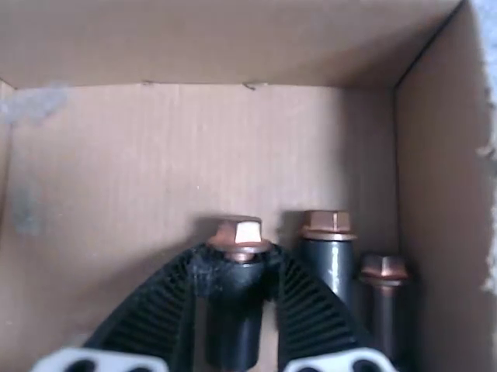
**Width of the copper-coloured hex-head bolt at (323, 225) please. Round it.**
1 centimeter.

**What's the z-distance of the cardboard box at (368, 122) from the camera? Round it.**
13 centimeters.

**So how far away from us is the copper-coloured hex-head bolt at (323, 225) in this picture? Round it.**
12 centimeters.

